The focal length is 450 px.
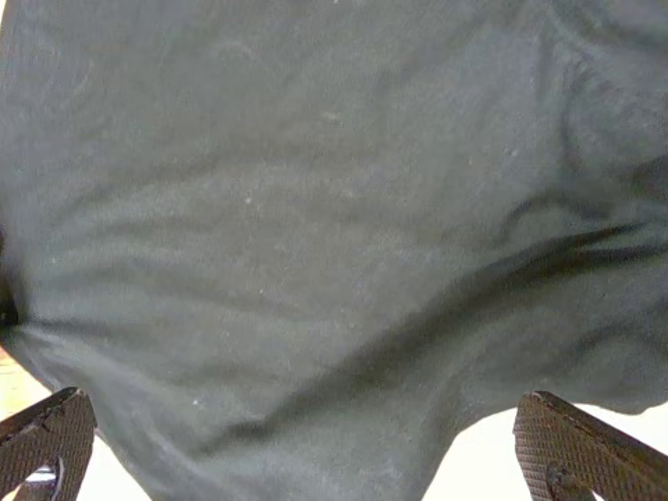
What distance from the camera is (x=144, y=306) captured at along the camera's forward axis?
369mm

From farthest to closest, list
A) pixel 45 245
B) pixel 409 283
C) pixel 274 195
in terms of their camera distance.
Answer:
pixel 45 245 → pixel 274 195 → pixel 409 283

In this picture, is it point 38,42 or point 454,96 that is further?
point 38,42

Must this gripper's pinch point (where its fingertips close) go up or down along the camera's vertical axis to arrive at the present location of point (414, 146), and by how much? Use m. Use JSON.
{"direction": "up", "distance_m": 0.095}

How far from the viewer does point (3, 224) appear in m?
0.425

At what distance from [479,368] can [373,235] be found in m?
0.101

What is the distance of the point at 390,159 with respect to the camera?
0.275 meters

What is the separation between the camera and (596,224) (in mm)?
241

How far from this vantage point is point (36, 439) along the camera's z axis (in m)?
0.073

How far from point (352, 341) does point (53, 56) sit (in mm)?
345

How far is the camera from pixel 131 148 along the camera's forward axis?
13.73 inches

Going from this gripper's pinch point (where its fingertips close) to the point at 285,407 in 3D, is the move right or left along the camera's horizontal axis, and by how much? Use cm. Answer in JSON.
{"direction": "left", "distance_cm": 2.9}

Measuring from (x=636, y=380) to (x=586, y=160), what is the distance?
0.118 metres

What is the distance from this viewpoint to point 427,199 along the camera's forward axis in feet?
0.887

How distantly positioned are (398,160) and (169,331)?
0.230 m

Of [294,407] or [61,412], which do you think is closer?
[61,412]

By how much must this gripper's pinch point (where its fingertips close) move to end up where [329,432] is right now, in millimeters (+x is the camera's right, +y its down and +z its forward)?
(3, 94, 225)

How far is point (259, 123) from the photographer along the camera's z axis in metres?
0.304

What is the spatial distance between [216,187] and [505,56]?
7.96 inches

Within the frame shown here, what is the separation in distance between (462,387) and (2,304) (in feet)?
1.404

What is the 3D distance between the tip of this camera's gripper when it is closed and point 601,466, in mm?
53

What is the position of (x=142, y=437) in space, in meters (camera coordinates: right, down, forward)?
(-0.172, 0.168, 0.394)

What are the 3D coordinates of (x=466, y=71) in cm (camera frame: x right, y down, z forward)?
(7.3, -9.8, 25.2)

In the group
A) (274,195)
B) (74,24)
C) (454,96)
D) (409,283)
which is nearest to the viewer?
(454,96)

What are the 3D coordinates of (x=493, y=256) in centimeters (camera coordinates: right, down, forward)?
(9.0, 0.4, 26.2)

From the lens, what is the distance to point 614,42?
22.7 centimetres

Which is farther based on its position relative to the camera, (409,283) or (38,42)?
(38,42)
